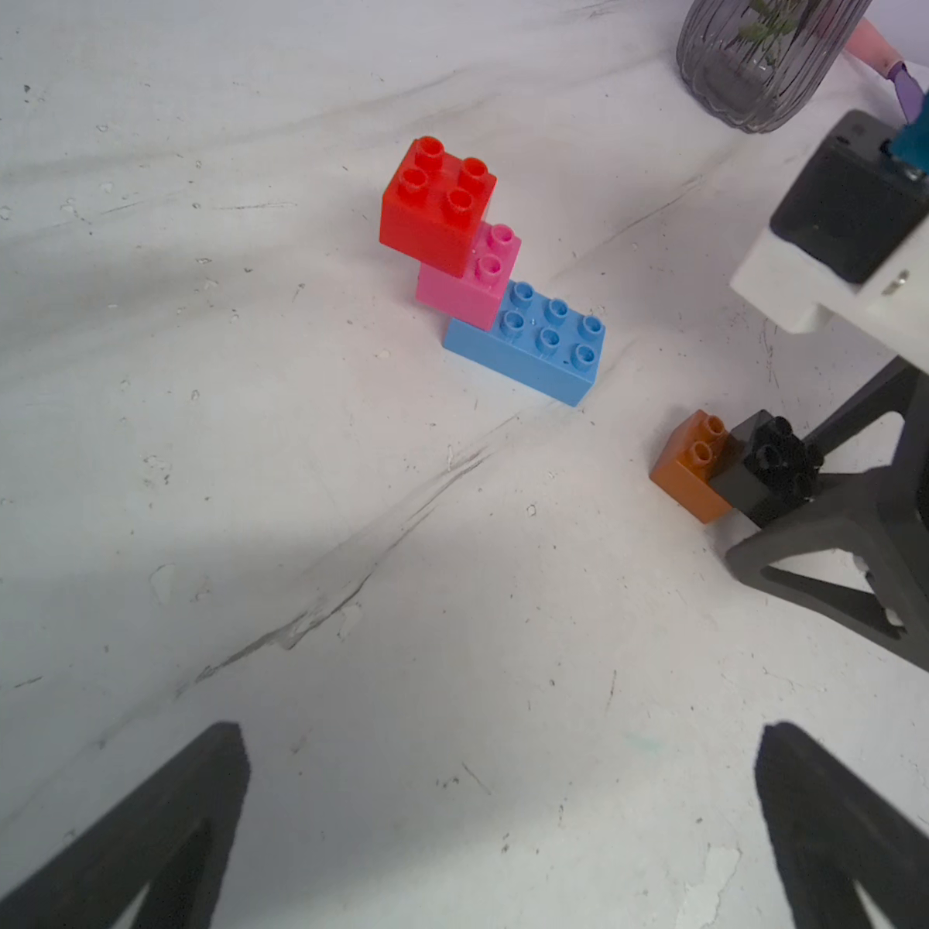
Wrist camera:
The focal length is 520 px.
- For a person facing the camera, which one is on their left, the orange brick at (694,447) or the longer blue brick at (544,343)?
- The orange brick.
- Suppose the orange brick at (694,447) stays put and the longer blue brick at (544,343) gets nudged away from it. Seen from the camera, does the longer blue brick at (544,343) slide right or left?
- Left.
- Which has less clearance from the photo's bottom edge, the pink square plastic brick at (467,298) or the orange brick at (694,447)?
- The orange brick.
